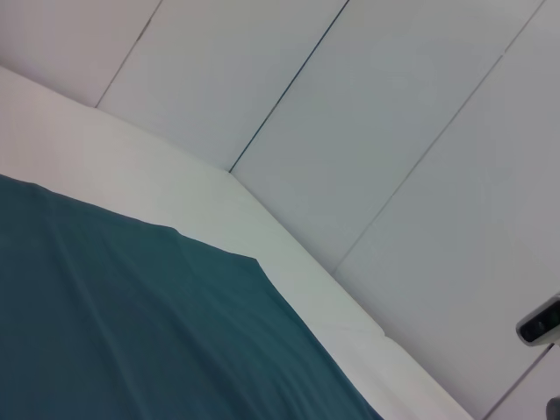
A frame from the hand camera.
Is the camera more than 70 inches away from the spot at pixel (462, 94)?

No

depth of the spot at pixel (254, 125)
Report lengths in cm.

126 centimetres

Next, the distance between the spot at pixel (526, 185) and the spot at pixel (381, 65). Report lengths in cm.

40 centimetres

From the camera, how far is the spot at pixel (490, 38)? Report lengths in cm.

102 centimetres

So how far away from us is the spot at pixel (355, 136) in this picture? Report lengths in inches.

45 inches

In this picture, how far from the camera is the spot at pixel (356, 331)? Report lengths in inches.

34 inches

